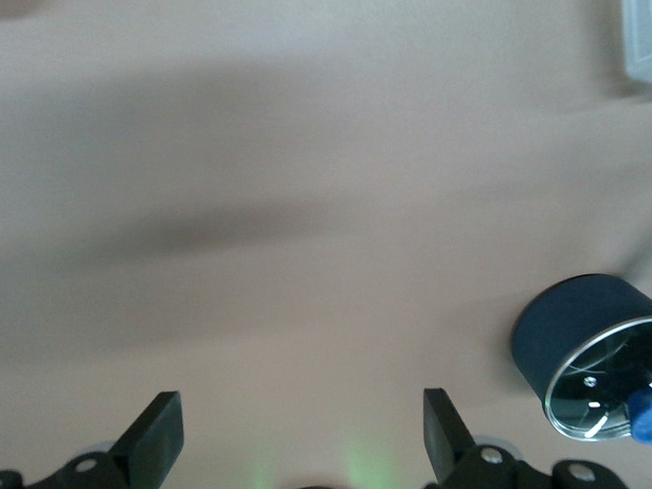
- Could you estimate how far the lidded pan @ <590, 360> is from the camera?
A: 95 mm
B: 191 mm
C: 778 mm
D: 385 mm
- D
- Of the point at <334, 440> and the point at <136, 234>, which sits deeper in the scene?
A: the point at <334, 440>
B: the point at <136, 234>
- A
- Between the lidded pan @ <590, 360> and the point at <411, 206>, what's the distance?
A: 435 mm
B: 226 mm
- B
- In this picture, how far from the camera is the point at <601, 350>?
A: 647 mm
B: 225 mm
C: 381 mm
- C
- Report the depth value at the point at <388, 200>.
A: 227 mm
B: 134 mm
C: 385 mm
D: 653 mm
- C
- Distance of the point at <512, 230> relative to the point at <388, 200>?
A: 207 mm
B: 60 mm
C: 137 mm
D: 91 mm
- C
